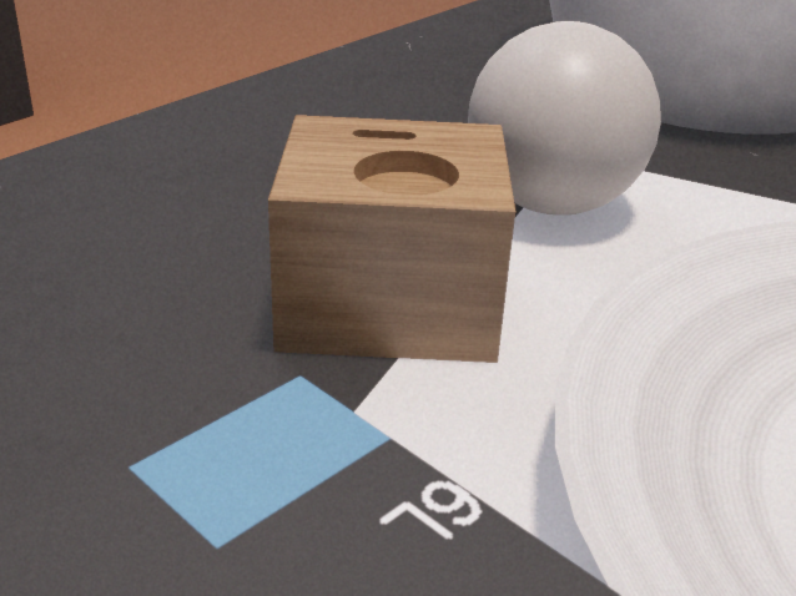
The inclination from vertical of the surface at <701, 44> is 14°.
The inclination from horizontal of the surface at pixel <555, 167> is 83°.
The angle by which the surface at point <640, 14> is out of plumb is 14°.
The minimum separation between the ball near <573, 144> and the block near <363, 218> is 0.7 inches.
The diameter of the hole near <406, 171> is 1.1 inches.
